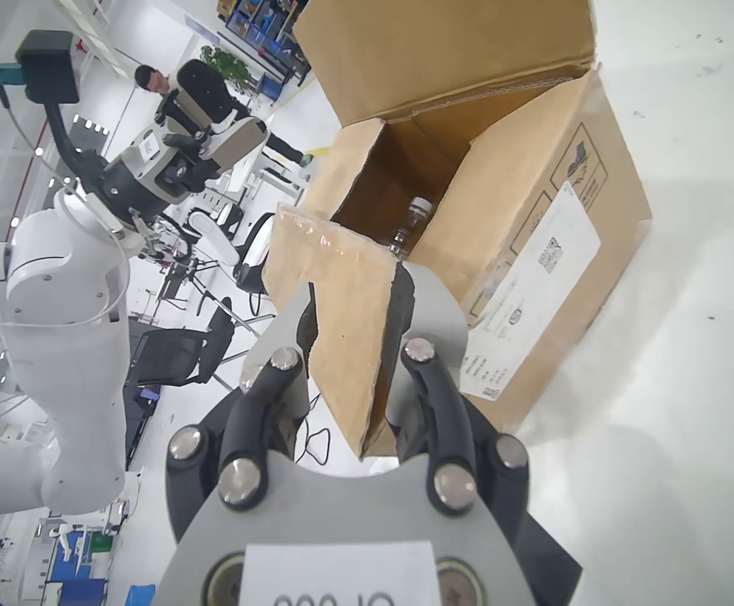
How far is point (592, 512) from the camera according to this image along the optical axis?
186mm

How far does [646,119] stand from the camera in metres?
0.229

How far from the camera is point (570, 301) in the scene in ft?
0.656

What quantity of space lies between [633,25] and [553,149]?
309 mm

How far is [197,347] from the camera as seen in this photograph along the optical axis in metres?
1.582

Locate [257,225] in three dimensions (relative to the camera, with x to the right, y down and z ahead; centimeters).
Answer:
(-94.5, -65.8, 234.4)

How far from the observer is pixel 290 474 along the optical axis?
0.060 meters

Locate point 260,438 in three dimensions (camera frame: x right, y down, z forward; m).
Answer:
(-0.025, 0.031, 0.065)

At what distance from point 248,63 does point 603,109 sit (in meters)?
6.656

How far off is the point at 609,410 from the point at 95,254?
1.424 feet

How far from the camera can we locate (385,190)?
358 millimetres

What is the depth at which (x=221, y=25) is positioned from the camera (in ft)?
13.265

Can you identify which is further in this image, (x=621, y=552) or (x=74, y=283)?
(x=74, y=283)

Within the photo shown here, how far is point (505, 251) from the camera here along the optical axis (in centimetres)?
14.9

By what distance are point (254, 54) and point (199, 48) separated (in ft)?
4.061

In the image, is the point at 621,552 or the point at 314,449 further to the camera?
the point at 314,449

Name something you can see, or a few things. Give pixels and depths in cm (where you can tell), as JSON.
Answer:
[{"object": "clear bottle", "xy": [410, 220]}, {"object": "white label", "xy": [547, 254], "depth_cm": 16.6}]

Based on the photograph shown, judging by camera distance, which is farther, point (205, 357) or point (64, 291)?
point (205, 357)
